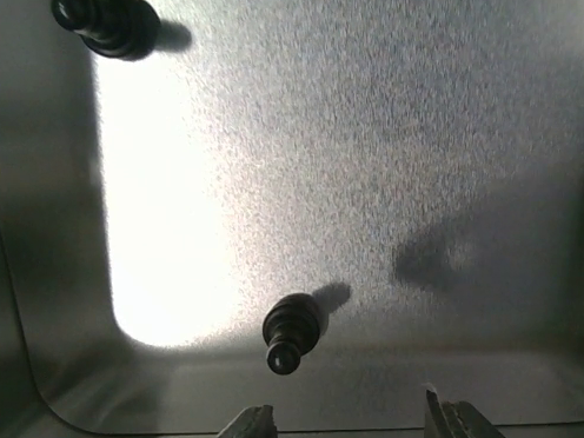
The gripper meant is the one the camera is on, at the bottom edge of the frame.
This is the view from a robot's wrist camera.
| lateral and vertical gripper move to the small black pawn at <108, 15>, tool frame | left by 6 cm / up by 7 cm |
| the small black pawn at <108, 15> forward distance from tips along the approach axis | 5 cm |
